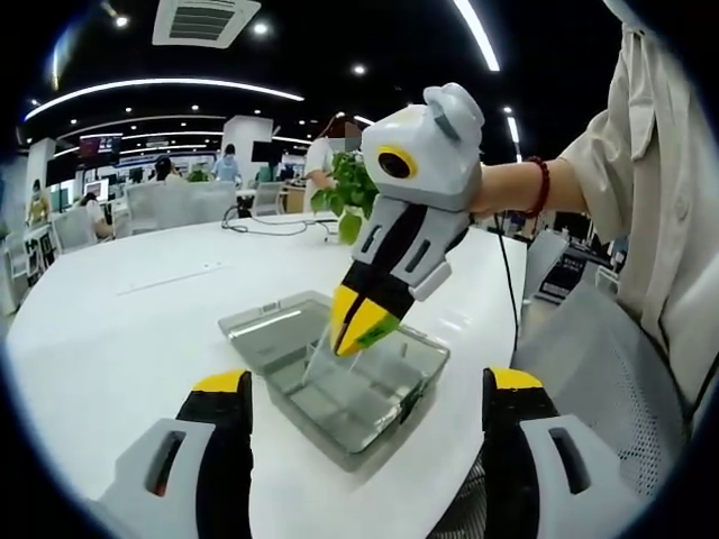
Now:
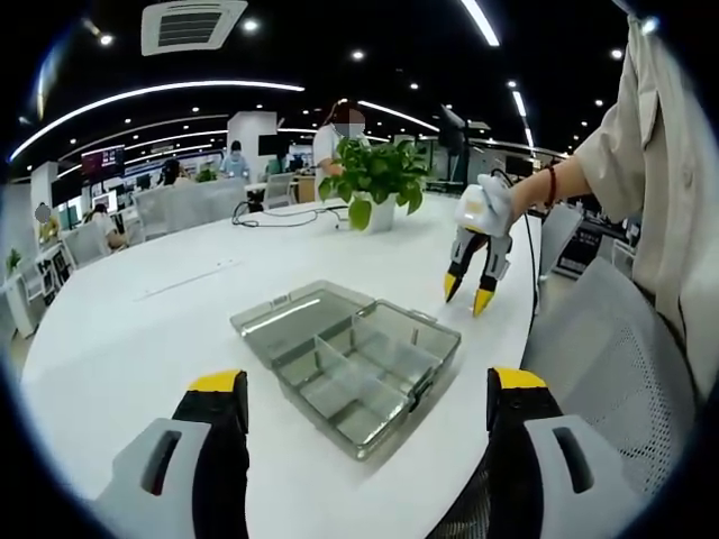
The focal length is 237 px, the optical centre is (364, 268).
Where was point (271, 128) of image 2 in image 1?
[266, 135]
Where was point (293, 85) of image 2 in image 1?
[293, 94]
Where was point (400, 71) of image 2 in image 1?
[399, 89]
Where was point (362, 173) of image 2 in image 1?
[355, 188]
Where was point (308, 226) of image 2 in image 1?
[297, 236]
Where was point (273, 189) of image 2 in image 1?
[262, 196]
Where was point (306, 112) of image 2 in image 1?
[302, 123]
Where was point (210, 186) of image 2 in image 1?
[202, 187]
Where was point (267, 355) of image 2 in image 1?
[257, 360]
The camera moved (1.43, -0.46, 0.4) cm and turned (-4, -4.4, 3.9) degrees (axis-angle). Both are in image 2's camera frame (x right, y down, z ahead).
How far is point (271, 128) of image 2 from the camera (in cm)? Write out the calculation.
Same point in image 1: (266, 135)
Lens distortion: too large to triangulate
Depth by eye ≈ 454.6 cm
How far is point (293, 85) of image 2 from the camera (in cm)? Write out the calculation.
Same point in image 1: (293, 94)
Lens distortion: too large to triangulate
Depth by eye ≈ 342.1 cm
